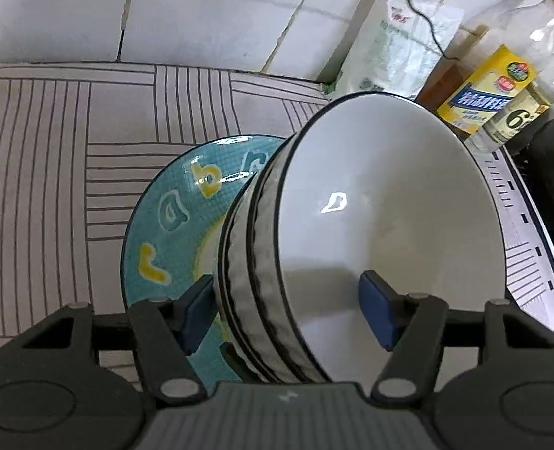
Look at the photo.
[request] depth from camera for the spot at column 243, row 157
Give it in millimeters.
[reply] Its depth is about 245 millimeters.
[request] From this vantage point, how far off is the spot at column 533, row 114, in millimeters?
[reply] 411 millimeters, roughly.
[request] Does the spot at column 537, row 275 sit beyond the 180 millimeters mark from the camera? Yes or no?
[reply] yes
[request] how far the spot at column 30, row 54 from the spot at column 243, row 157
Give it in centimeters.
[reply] Around 21.5 centimeters.
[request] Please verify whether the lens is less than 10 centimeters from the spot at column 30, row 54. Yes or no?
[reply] no
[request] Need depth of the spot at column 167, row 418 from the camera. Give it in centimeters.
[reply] The depth is 5.5 centimeters.
